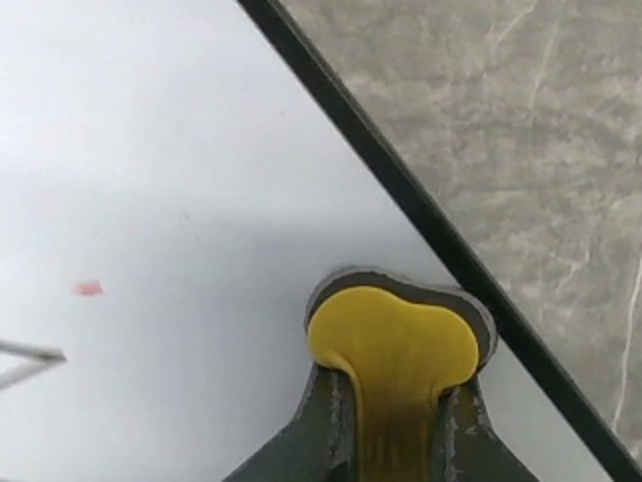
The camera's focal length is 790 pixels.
- Depth reading at the small yellow eraser at (387,333)? Roughly is fine. Tell me briefly.
- The depth is 13 centimetres.
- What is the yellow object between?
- The yellow object is between the dark gripper fingers.
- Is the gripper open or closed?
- It looks closed around the yellow object.
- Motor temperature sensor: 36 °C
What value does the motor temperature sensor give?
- 36 °C
- Is the distance from the camera to the point at (77,233) smaller than the distance from the camera to the point at (463,357)? (Y/N)
- N
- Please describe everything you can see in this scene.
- A yellow object with a rounded, two-lobed top and a grey and dark edge sits between the dark gripper fingers at the bottom of the view. Behind it is a smooth white surface with a small red mark and part of a dark angular line at the left. A black edge runs diagonally across the view, with a grey, marble-like surface with pale veins beyond it.
